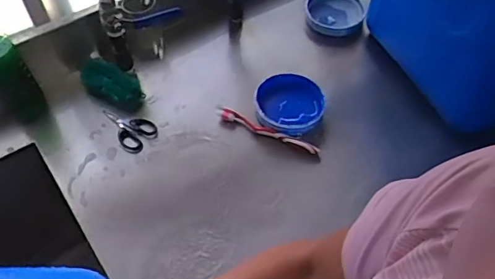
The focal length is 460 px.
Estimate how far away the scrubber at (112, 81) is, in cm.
83.7
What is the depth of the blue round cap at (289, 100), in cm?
81.2
